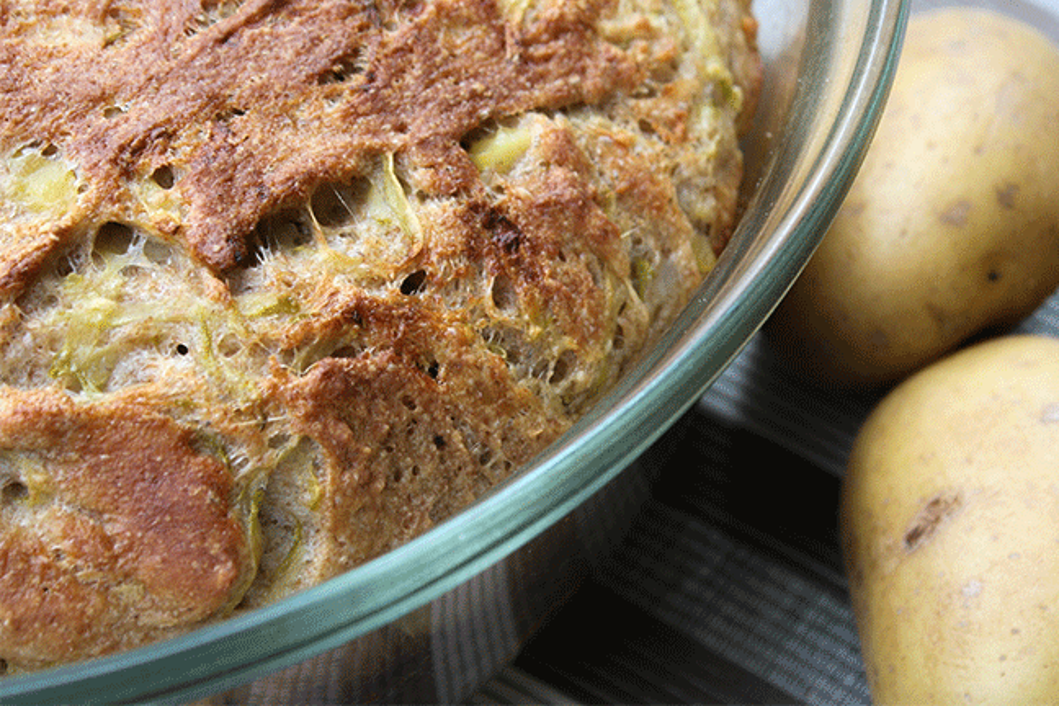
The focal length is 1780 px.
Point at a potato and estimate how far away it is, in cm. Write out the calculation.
Location: (948, 203)
Edge pixels: (837, 386), (1050, 43)
Size in the image = sqrt((1050 - 837)^2 + (386 - 43)^2) = 404 px
True size: about 7.8 cm
Depth = focal length * true size / size in the image = 1780 * 7.8 / 404 = 34.4 cm
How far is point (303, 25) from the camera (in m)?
0.280
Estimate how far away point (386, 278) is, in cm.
27.1
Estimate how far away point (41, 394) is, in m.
0.256
